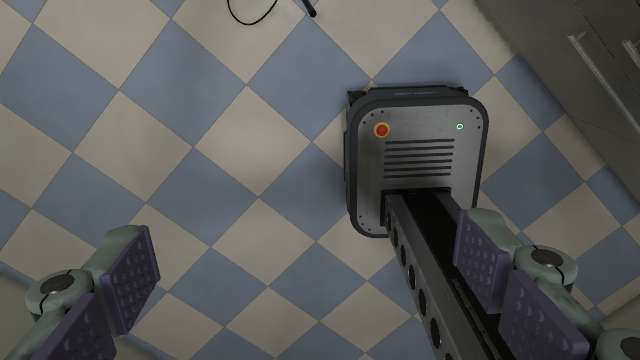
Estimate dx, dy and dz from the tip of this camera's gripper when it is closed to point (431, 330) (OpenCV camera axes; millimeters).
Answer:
(231, 283, 646)

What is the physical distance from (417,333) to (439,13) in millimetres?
1369

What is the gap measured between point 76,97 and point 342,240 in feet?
3.550

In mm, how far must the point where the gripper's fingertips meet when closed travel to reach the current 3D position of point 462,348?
632

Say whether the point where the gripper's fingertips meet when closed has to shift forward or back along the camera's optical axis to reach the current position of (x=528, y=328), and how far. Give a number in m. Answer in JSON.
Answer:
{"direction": "back", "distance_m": 0.042}

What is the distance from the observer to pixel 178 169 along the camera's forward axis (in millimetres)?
1415

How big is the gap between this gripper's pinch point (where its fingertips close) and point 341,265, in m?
1.526

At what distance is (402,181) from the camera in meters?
1.202

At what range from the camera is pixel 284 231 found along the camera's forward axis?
1.543 m

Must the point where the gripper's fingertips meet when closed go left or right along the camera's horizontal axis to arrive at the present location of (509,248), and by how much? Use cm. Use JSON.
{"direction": "right", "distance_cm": 5.9}

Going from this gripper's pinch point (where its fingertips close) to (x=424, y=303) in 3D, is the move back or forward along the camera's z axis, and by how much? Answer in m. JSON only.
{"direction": "forward", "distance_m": 0.688}

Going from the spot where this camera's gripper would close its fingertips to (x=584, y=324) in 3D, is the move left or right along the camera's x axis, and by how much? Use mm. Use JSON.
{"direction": "right", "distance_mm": 64}

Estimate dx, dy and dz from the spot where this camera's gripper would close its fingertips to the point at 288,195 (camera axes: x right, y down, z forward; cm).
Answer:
(-11.6, 3.7, 134.1)

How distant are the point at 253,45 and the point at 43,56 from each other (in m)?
0.671

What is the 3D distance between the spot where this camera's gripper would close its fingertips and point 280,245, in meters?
1.460

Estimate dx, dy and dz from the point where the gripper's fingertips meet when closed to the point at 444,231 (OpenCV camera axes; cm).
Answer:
(32.5, 11.0, 85.8)

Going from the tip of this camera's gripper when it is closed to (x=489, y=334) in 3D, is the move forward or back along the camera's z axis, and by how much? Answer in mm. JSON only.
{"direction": "forward", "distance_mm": 544}

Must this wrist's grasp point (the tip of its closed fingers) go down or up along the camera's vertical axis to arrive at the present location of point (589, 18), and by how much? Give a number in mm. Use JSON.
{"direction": "up", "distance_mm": 336}

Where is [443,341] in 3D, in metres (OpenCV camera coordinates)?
(0.228, 0.298, 0.715)

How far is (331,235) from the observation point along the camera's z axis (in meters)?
1.561
